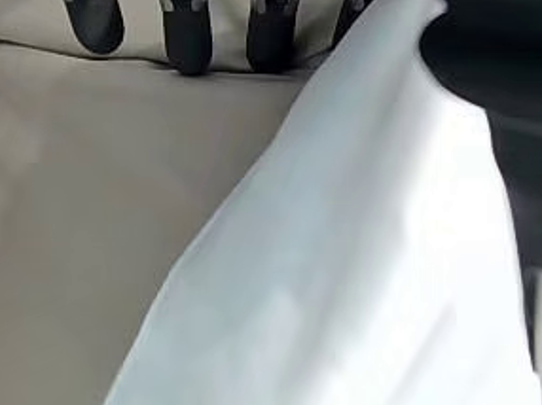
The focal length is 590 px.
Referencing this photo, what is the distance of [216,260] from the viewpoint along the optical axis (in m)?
0.14

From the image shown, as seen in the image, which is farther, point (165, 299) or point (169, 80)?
point (169, 80)

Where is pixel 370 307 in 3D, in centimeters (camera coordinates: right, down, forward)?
(2.1, 2.2, 12.8)

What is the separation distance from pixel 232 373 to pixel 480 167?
0.227 feet

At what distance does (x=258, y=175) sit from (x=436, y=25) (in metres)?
0.07

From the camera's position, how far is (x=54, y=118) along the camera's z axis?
0.21 metres

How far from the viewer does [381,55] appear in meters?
0.13

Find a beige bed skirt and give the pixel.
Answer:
(8, 246)

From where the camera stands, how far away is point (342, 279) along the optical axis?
12.8 centimetres

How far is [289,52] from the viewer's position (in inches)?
6.91

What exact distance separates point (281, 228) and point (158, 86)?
8.1 centimetres

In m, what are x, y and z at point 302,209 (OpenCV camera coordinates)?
(0.007, 0.001, 0.131)

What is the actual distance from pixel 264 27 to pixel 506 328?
96 mm

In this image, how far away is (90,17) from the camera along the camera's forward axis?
0.478ft

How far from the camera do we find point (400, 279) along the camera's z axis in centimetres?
12.7

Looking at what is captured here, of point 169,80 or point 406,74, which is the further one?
point 169,80

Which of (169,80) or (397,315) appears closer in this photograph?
(397,315)

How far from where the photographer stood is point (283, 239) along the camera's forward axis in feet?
0.43
